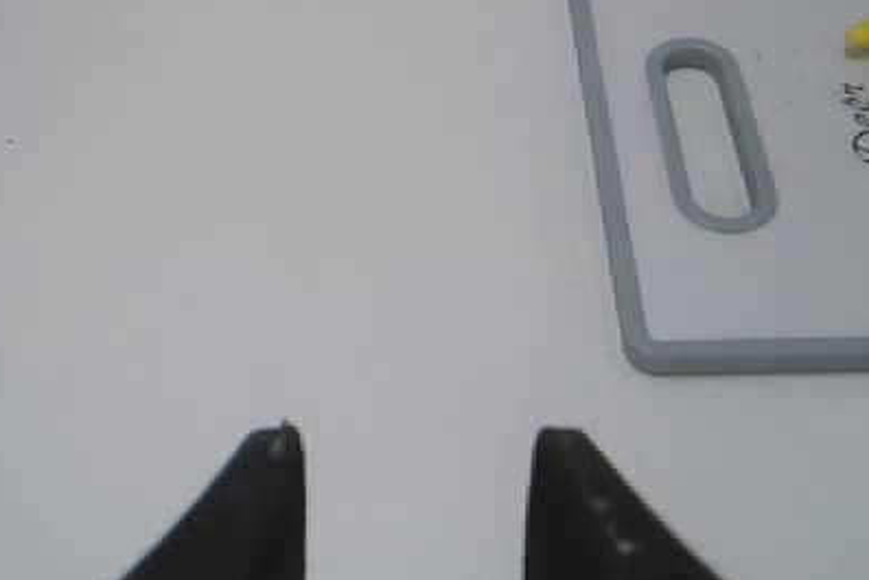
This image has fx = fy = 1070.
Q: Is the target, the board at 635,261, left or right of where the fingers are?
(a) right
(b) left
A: a
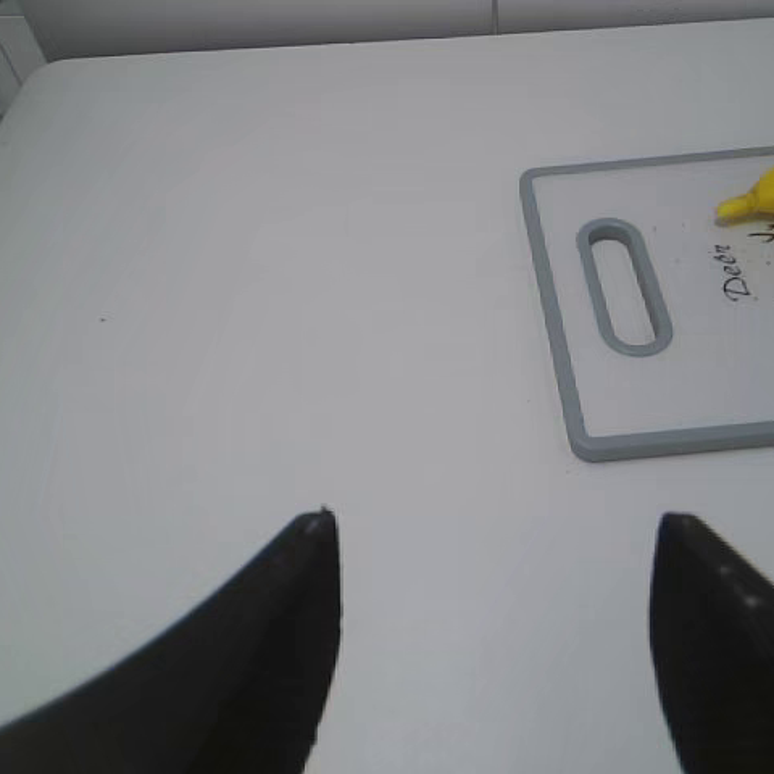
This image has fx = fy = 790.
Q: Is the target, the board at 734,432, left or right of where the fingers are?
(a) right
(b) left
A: a
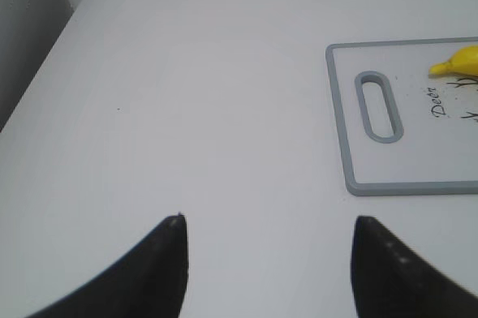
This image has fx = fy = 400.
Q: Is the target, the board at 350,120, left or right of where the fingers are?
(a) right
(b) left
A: a
